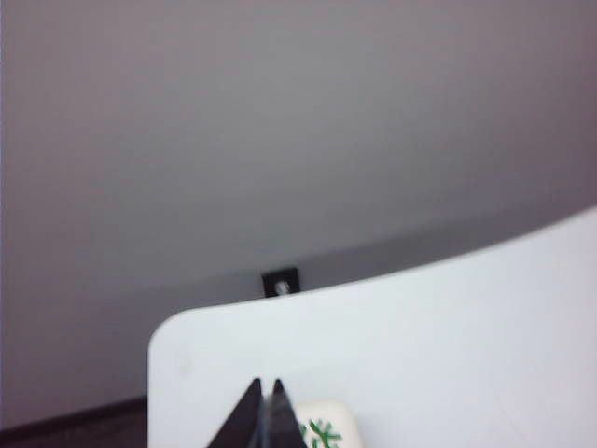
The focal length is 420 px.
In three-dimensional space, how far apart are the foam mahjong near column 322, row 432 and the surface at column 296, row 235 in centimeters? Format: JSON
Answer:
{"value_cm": 62.0}
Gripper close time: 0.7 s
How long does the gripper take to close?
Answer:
The gripper takes 0.7 s to close.
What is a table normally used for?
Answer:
holding things at working height
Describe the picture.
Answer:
A dark gripper tip reaches over a white tabletop toward a pale block with a green pattern, with a plain grey surface behind.
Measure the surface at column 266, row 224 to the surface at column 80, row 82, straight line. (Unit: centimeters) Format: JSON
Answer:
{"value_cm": 42.8}
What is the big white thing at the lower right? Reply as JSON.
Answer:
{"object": "white tabletop"}
